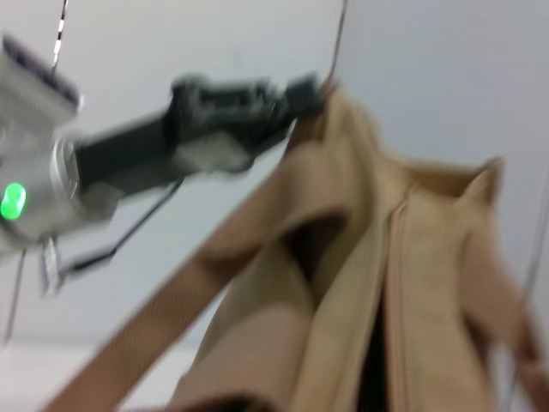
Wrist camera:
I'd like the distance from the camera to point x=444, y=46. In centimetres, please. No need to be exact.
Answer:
approx. 65 centimetres
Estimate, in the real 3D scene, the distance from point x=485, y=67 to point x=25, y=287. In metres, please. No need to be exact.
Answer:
approx. 0.65 metres
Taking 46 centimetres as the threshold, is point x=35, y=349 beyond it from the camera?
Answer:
yes
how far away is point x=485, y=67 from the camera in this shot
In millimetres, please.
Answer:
approx. 600 millimetres
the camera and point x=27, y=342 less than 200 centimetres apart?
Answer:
yes
